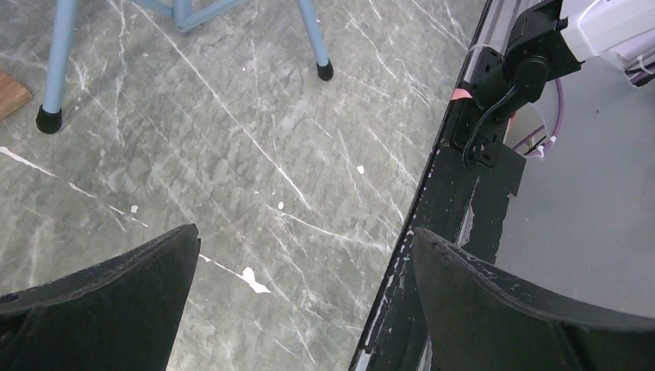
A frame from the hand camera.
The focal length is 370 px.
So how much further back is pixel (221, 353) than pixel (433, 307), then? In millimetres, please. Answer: 210 mm.
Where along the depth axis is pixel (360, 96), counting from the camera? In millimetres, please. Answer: 479 mm.
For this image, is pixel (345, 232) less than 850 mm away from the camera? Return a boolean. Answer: True
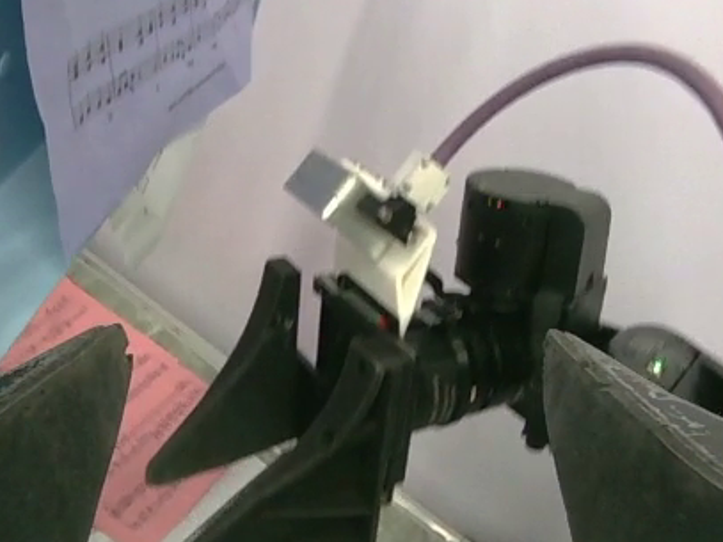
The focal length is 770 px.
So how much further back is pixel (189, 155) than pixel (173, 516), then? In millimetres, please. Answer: 156 mm.
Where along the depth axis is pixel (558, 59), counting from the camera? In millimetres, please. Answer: 599 mm.
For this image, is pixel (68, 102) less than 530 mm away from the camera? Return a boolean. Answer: True
